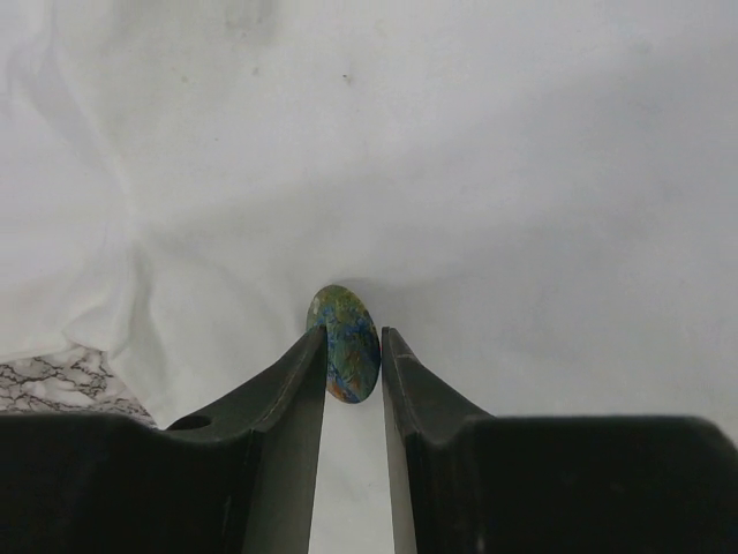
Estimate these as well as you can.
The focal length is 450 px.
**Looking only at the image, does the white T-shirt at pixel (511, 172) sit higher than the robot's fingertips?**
Yes

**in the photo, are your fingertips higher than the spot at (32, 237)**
No

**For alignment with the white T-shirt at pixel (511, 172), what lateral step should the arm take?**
5.3 cm to the right

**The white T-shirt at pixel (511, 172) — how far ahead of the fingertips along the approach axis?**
Approx. 4.2 cm

